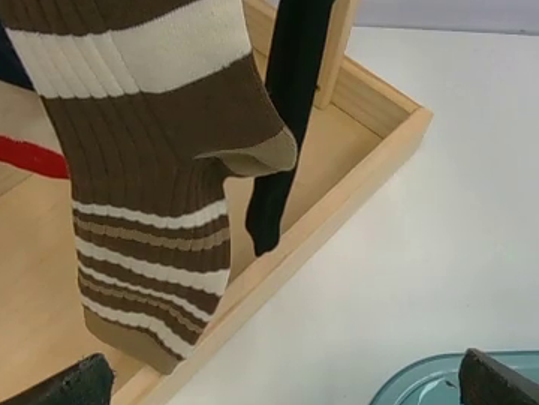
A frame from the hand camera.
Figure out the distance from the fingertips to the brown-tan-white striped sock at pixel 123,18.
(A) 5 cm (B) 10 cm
(B) 10 cm
